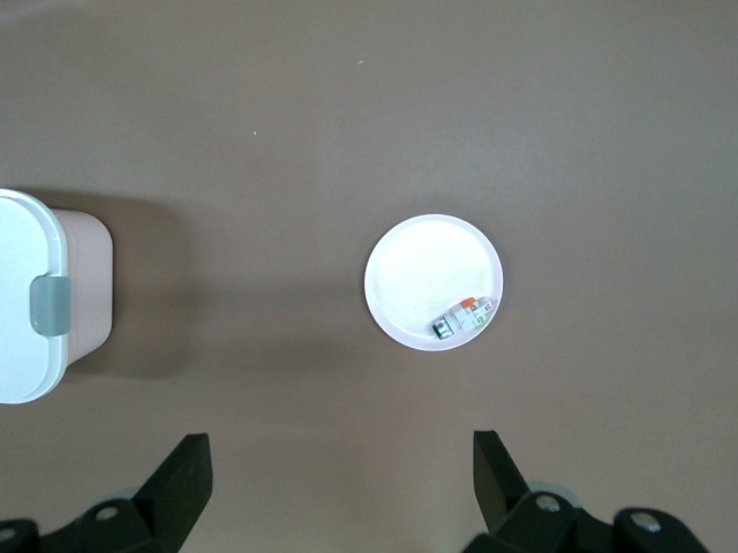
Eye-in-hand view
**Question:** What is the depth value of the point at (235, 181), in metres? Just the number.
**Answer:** 0.606

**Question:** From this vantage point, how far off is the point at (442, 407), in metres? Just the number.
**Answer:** 0.638

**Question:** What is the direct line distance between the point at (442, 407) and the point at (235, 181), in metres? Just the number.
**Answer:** 0.428

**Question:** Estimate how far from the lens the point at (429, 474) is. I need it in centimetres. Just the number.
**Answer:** 65.2

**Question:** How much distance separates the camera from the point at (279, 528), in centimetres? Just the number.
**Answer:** 67.2

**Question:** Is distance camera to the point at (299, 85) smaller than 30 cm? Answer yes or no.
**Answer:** No

